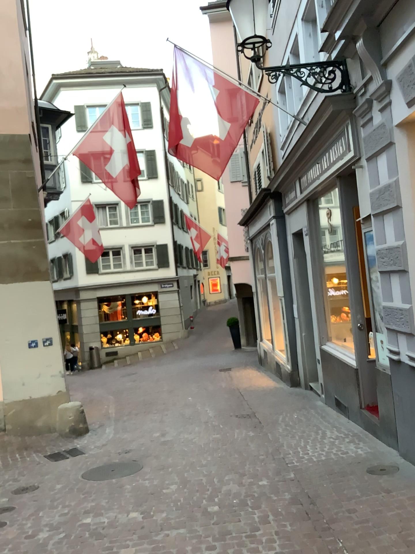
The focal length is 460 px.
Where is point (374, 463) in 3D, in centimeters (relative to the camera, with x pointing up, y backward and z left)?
(-182, -440, -158)

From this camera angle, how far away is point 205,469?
4.73 m

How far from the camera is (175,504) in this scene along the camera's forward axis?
155 inches

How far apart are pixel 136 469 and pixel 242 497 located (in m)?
1.45

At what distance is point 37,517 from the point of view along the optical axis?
398 cm

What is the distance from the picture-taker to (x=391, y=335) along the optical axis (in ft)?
14.5

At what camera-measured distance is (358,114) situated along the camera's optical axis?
4.52m

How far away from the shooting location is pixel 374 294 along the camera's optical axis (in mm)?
4684

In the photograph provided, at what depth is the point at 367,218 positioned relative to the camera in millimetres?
4488

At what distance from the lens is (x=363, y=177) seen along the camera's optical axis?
453 centimetres

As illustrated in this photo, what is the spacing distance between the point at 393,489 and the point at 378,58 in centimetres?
361

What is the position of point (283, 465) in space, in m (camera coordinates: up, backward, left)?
(-1.94, -4.64, -0.77)

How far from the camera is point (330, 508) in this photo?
3.58 m

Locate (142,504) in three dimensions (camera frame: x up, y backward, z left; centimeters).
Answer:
(-201, -402, 55)
